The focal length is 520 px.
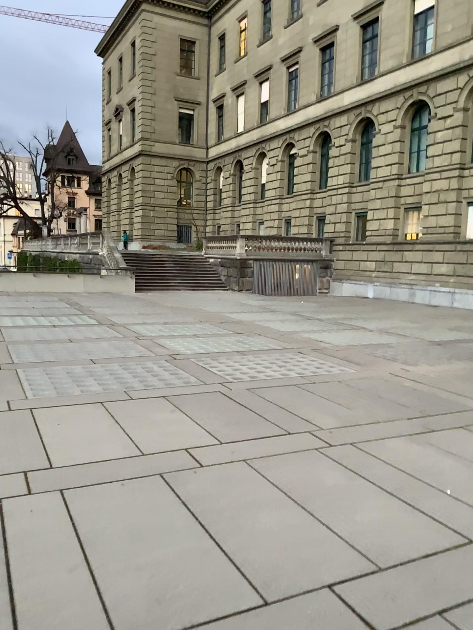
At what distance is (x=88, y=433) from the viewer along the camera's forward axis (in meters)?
4.72

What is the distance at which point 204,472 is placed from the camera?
162 inches

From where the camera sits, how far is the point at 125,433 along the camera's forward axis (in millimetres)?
4797

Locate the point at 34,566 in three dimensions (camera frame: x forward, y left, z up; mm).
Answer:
(2793, 1074, -1379)

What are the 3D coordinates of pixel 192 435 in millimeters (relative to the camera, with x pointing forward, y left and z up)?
(4875, 404, -1190)

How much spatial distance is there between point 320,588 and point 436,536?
1.02m

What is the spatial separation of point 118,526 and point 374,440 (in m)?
2.69

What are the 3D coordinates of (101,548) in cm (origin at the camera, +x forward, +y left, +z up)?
(300, 77, -138)

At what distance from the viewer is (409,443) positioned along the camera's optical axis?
16.3 ft

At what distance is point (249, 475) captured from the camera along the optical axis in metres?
4.11

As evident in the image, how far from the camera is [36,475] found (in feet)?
12.9

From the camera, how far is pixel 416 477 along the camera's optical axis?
4.20 m

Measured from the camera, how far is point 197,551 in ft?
9.92

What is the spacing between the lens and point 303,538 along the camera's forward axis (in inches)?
126
